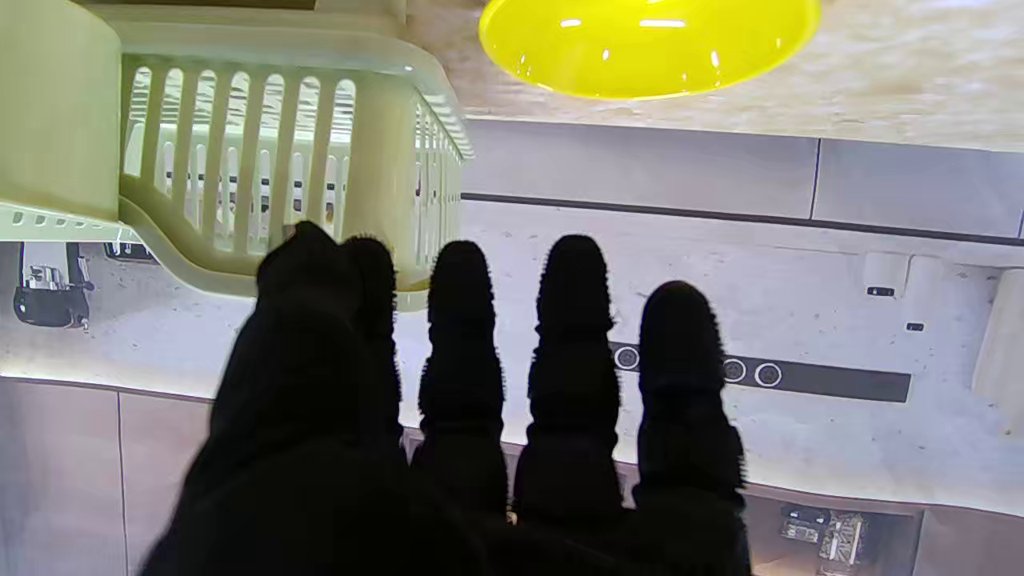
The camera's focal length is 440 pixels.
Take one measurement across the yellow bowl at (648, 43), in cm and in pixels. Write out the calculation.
Real size ~ 14.5 cm
Edge pixels: (484, 50), (802, 50)
Size in pixels = 802 - 484 = 318 px
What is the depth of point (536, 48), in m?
0.234
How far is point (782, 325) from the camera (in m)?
0.508
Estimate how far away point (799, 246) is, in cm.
49.4
